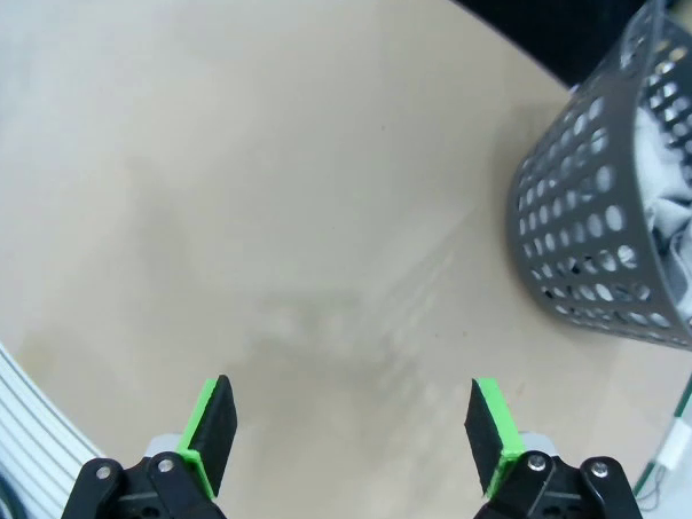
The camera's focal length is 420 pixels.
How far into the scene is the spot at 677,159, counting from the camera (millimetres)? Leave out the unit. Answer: 299
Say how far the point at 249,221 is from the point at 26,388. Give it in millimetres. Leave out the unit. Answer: 274
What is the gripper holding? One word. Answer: Nothing
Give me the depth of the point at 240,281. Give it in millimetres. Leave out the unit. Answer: 336
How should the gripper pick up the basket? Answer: Grip it by the rim and lift it slowly, keeping it upright so the contents don't spill.
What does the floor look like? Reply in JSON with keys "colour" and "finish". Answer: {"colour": "beige", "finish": "smooth and slightly shiny"}
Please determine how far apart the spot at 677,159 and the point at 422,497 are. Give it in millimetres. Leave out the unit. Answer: 400
